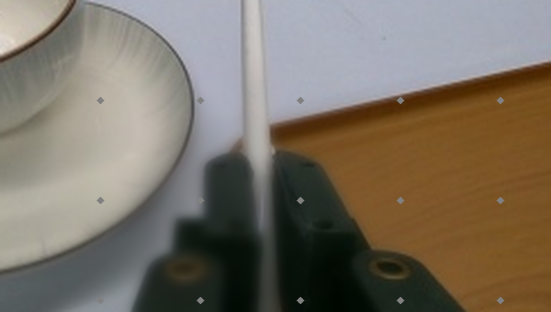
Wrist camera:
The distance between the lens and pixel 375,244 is 22.7 cm.
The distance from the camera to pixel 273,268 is 9.3 cm.
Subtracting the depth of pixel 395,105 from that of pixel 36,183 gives -6.3 cm.
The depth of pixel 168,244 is 21.2 cm.
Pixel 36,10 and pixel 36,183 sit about 9.2 cm from each other.
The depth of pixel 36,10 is 23.7 cm.
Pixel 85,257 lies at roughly 20.3 cm from the camera.
